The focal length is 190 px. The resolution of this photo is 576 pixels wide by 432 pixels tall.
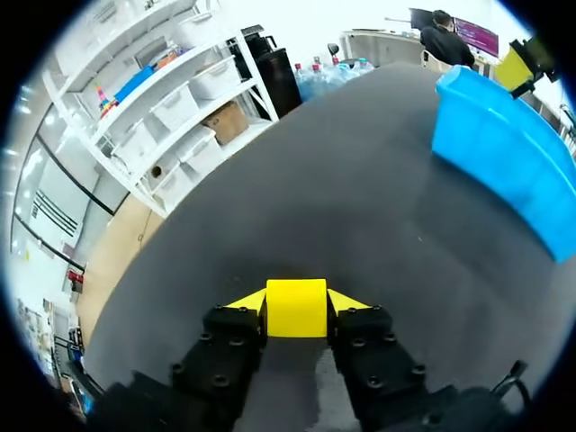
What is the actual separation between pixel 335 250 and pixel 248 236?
0.071 m

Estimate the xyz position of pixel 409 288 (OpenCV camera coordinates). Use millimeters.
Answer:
(72, 44, 101)

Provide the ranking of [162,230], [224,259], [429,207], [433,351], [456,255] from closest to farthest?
1. [433,351]
2. [456,255]
3. [429,207]
4. [224,259]
5. [162,230]

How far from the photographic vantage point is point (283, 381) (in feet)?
0.297

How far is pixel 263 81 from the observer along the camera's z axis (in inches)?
44.91

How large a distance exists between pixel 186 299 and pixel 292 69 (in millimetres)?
1706

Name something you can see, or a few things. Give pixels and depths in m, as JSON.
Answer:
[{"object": "yellow cube", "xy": [295, 314], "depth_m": 0.092}]

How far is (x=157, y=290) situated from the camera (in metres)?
0.150

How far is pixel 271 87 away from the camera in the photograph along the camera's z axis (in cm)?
121.9

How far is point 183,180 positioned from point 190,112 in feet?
1.579

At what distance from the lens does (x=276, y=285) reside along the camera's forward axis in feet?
0.327

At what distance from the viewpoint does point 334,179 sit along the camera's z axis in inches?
6.30

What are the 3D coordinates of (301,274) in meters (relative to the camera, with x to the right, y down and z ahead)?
(0.004, 0.038, 0.126)

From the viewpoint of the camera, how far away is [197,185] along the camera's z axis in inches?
8.33

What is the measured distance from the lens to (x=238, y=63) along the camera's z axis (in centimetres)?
100.5

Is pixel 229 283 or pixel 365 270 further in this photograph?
pixel 229 283

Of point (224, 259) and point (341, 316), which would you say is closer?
point (341, 316)

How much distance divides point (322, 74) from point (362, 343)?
1.668 m
